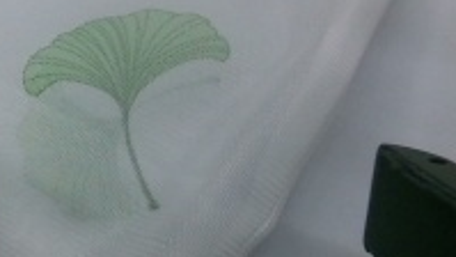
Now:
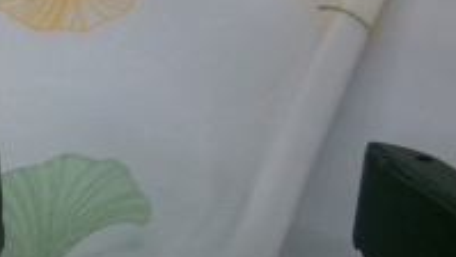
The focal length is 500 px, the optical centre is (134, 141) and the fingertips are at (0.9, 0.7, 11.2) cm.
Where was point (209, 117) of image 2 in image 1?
out of view
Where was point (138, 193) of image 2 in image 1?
[219, 37]
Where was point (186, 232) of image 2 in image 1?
[264, 69]
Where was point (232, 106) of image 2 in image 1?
out of view
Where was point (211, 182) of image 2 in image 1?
[286, 33]
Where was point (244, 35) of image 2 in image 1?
out of view
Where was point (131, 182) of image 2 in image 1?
[212, 29]
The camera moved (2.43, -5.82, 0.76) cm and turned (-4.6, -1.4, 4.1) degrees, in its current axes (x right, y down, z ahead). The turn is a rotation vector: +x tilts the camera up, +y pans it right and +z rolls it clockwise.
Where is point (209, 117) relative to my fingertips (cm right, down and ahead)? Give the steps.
Same point in image 1: out of view, so can't triangulate
Depth ~ 14.5 cm
Right of the camera = (x - centre x) * depth / focal length = (209 - 134) * 14.5 / 500 = 2.2 cm
Down from the camera = (y - centre y) * depth / focal length = (117 - 141) * 14.5 / 500 = -0.7 cm
Offset = (right, down, depth) - fingertips = (2.2, -0.7, 14.5) - (0.9, 0.7, 11.2) = (1.3, -1.4, 3.3) cm
Is that point where the fingertips would close? no
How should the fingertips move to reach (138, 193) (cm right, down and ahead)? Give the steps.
Same point in image 1: (219, 37)
Lens distortion: small
Corrected for the turn = (219, 37) rotated by (4.6, 1.4, -4.1) degrees = (224, -13)
Disparity in y = -13 - 193 = -206 px
Pixels from centre = -13 - 141 = -154 px
Depth = (focal length * move down - pixels from centre * move ahead) / disparity = (500 * (-5.82) - (-154) * 0.76) / (-206) = (-2910 - (-117.04)) / (-206) = -2792.96 / (-206) = 13.6 cm
Right of the camera = (x - centre x) * depth / focal length = (138 - 134) * 13.6 / 500 = 0.1 cm
Down from the camera = (y - centre y) * depth / focal length = (193 - 141) * 13.6 / 500 = 1.4 cm
Offset = (right, down, depth) - fingertips = (0.1, 1.4, 13.6) - (0.9, 0.7, 11.2) = (-0.8, 0.7, 2.4) cm
Is that point where the fingertips would close? no
